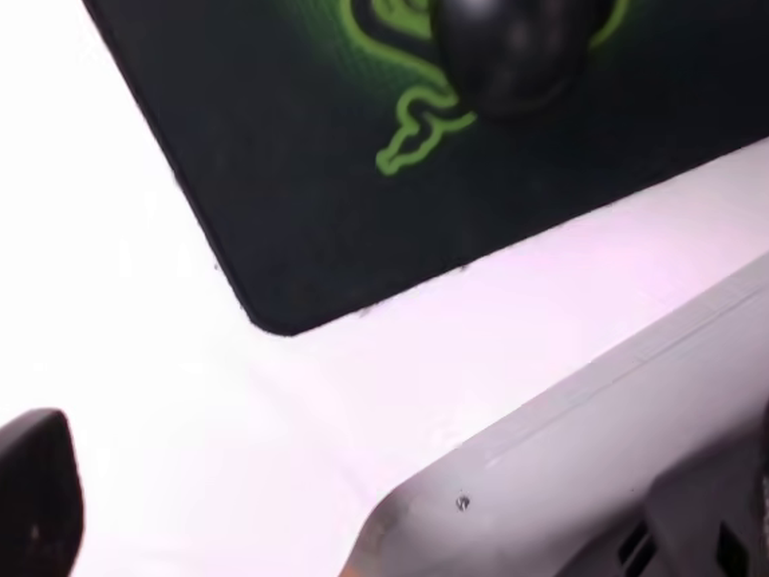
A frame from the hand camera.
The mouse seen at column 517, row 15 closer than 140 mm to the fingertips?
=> no
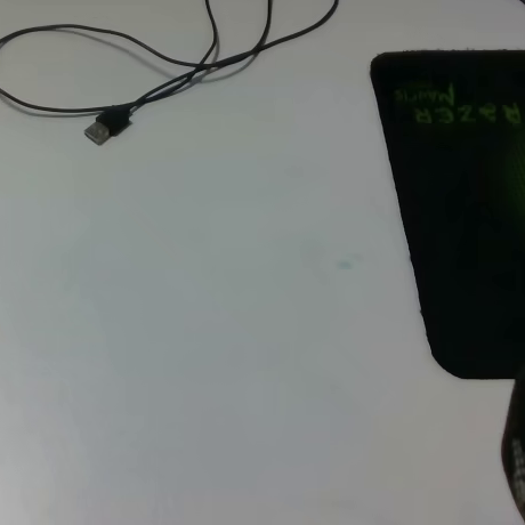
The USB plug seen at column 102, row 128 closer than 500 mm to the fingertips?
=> yes
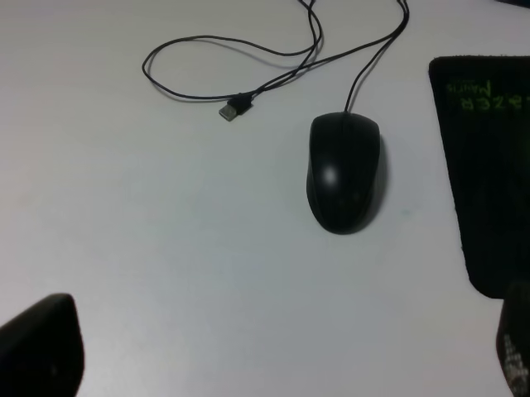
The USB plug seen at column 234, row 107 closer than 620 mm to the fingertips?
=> yes
